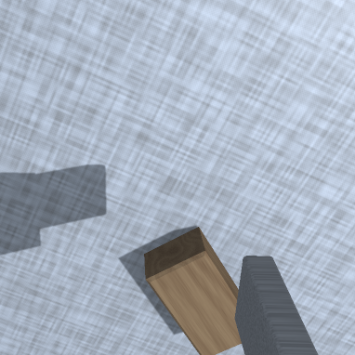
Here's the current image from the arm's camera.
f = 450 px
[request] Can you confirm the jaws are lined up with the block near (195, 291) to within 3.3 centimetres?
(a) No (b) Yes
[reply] (a)
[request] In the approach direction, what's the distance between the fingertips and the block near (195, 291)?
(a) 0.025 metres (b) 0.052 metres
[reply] (b)
